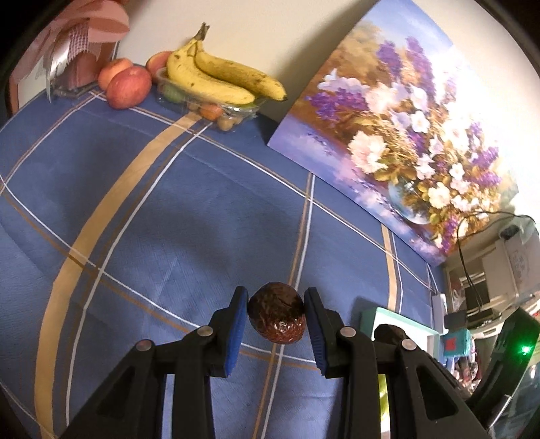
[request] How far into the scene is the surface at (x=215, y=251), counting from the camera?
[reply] 21.3 cm
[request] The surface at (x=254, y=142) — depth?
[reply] 32.1 cm
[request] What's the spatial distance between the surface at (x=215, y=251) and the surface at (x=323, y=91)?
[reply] 27.8 cm
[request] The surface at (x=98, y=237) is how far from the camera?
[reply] 15.3 cm
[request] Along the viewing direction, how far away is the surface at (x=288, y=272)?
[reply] 24.5 cm
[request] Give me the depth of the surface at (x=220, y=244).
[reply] 21.9 cm
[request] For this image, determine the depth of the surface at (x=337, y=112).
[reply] 27.4 cm
